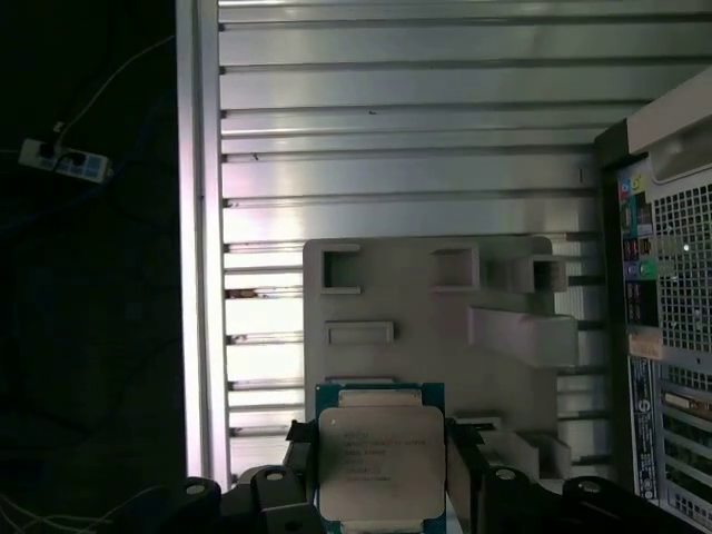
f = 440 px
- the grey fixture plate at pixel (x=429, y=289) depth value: 37.8 centimeters.
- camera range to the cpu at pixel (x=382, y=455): 14.2 centimeters.
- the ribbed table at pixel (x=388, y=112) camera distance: 39.2 centimeters.
